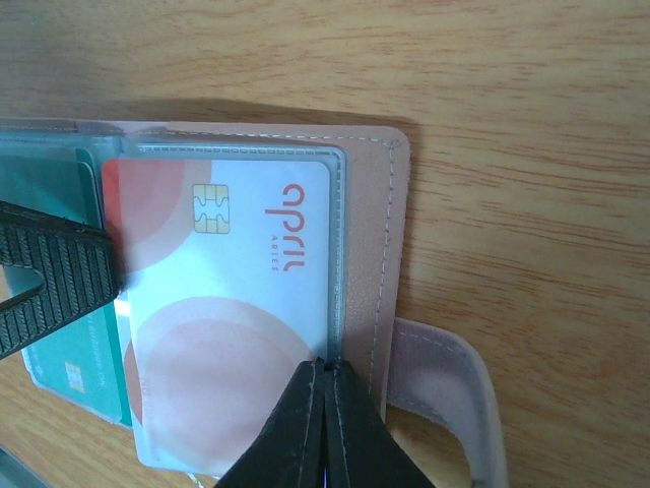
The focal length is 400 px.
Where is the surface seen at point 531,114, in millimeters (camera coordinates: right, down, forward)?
(38, -23, 71)

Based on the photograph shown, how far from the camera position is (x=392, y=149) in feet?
0.267

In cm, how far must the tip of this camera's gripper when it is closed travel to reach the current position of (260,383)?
1.6

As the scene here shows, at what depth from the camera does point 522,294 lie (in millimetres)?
77

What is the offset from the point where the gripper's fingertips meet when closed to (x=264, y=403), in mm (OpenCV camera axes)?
(-15, 7, 5)

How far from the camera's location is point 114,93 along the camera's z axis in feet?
0.399

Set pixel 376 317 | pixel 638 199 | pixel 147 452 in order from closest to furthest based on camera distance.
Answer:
1. pixel 638 199
2. pixel 376 317
3. pixel 147 452

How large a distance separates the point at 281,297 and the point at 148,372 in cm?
4.6

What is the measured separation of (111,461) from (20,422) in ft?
0.227

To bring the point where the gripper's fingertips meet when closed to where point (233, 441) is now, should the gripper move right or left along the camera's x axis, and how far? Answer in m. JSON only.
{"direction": "left", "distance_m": 0.024}

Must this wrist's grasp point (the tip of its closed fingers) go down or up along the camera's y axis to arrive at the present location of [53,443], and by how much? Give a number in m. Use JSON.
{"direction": "down", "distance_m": 0.058}

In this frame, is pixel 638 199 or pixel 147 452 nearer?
pixel 638 199

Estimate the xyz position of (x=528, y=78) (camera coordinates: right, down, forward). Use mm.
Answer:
(37, -29, 70)

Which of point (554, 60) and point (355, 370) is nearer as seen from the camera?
point (554, 60)

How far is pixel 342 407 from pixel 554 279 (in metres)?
0.045

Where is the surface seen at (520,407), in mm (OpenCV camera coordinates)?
(40, 34, 80)

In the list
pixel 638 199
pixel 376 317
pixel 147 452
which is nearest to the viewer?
pixel 638 199

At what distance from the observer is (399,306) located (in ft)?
0.291

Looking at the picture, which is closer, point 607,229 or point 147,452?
point 607,229

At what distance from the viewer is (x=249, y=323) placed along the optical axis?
0.312 ft

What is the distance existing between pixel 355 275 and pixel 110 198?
6.2 cm

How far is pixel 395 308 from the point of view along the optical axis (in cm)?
8.9

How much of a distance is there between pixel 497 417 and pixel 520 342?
1.7 centimetres

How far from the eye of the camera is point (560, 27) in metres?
0.067

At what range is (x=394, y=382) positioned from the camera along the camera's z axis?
92 millimetres

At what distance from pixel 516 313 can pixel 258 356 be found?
58 mm

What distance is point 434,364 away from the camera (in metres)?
0.086
